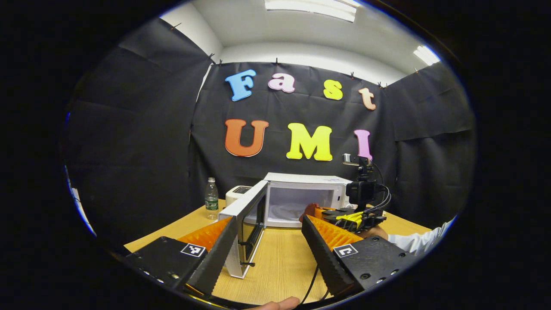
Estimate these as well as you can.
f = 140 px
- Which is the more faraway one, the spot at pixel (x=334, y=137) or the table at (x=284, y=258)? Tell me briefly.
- The more distant is the spot at pixel (x=334, y=137).
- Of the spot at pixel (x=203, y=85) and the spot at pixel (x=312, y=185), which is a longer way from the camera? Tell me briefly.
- The spot at pixel (x=203, y=85) is further.
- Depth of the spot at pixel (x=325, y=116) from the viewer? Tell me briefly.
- It's about 100.1 centimeters away.
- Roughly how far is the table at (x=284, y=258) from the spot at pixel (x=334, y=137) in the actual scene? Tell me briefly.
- I'd say 95.2 centimeters.
